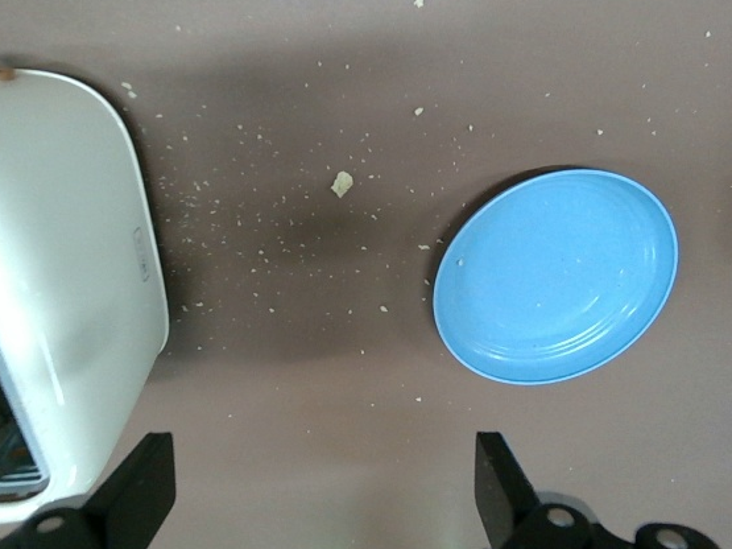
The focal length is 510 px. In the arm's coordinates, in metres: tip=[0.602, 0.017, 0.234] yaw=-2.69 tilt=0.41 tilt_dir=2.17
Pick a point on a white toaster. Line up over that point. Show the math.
White toaster: pixel (52, 304)
Going straight down, the gripper lands at: (322, 180)
Offset right in the picture ≈ -0.128 m
Offset up in the picture ≈ 0.000 m
Picture right, in the arm's axes = (cos(yaw), sin(yaw)) = (cos(-2.69), sin(-2.69)) = (-0.900, -0.436)
Picture up, in the arm's axes = (-sin(yaw), cos(yaw)) = (0.436, -0.900)
Move = offset right × picture right + offset up × picture up = -0.128 × (-0.900, -0.436) + 0.000 × (0.436, -0.900) = (0.115, 0.056) m
Goal = tip + move = (0.602, 0.017) + (0.115, 0.056) = (0.717, 0.073) m
Length of the move = √(0.115² + 0.056²) = 0.128 m
Lined up before moving (within 0.02 m)? 0.128 ≥ 0.02, so no
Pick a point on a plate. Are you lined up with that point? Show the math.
Plate: pixel (558, 273)
Going straight down, the gripper lands at: (322, 180)
Offset right in the picture ≈ 0.191 m
Offset up in the picture ≈ -0.087 m
Picture right, in the arm's axes = (cos(yaw), sin(yaw)) = (cos(-2.69), sin(-2.69)) = (-0.900, -0.436)
Picture up, in the arm's axes = (-sin(yaw), cos(yaw)) = (0.436, -0.900)
Move = offset right × picture right + offset up × picture up = 0.191 × (-0.900, -0.436) + (-0.087) × (0.436, -0.900) = (-0.210, -0.005) m
Goal = tip + move = (0.602, 0.017) + (-0.210, -0.005) = (0.392, 0.012) m
Length of the move = √((-0.210)² + (-0.005)²) = 0.210 m
Lined up (within 0.02 m)? 0.210 ≥ 0.02, so no
